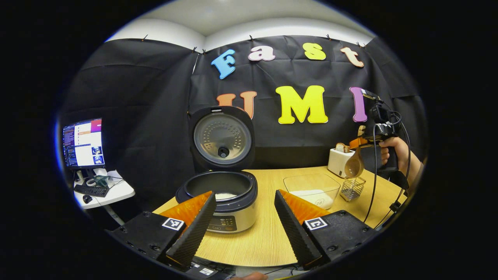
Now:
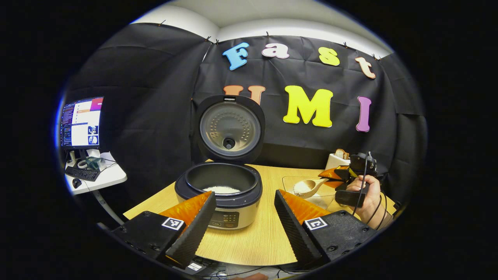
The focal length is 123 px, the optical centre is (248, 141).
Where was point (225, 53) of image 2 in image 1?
[213, 63]
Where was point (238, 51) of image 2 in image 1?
[225, 59]
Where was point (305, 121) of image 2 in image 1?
[301, 120]
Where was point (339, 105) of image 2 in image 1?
[332, 98]
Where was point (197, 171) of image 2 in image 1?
[196, 181]
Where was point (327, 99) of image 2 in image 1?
[319, 94]
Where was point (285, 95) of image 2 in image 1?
[277, 97]
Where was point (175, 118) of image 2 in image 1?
[174, 131]
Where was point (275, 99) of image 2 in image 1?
[268, 102]
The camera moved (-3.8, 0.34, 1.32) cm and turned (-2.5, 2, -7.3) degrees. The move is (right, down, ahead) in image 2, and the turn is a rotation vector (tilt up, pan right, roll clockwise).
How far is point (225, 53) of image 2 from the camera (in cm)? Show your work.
Match in image 1: (213, 63)
Lens distortion: too large to triangulate
Estimated depth ≈ 83.7 cm
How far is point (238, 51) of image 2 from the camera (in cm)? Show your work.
Match in image 1: (225, 59)
Lens distortion: too large to triangulate
Estimated depth ≈ 80.7 cm
